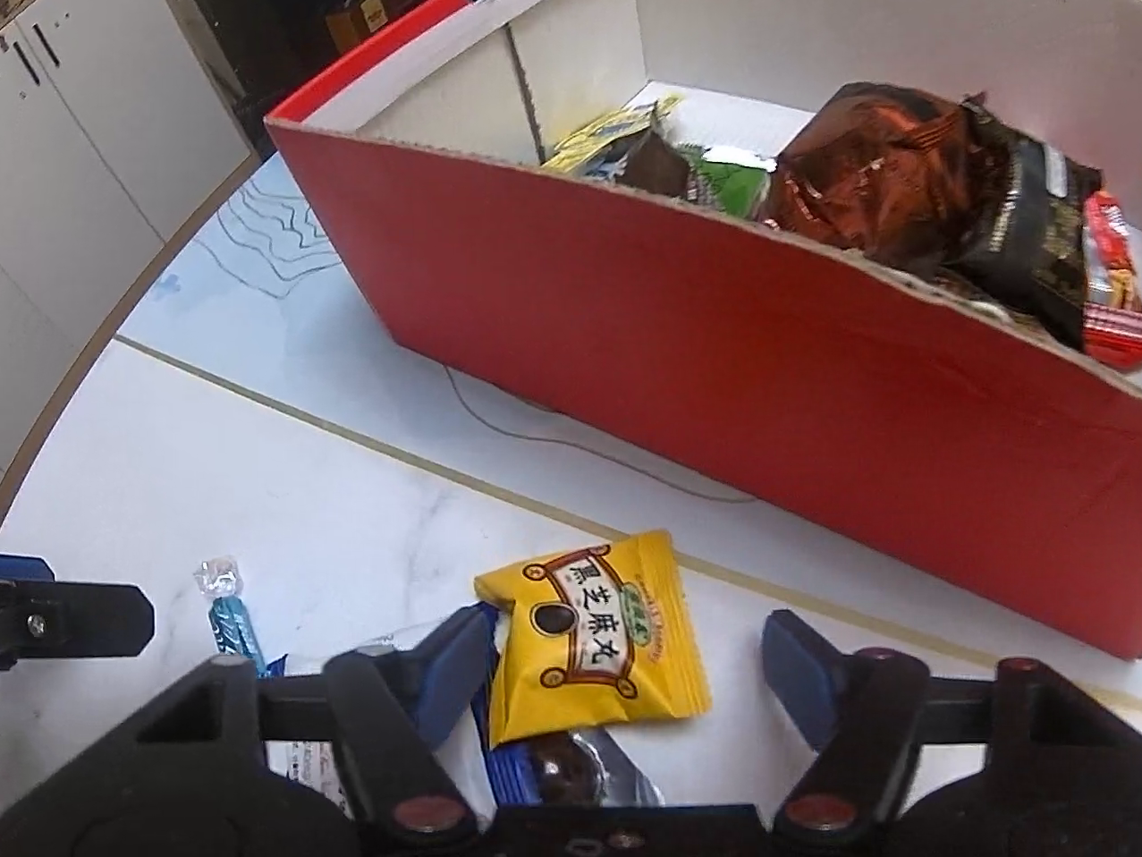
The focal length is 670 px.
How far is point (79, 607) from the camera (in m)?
0.122
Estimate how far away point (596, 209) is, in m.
0.113
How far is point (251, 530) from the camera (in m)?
0.216
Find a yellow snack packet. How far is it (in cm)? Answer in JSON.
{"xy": [599, 646], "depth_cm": 15.5}
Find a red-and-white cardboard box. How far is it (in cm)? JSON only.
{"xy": [813, 379], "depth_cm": 12.6}
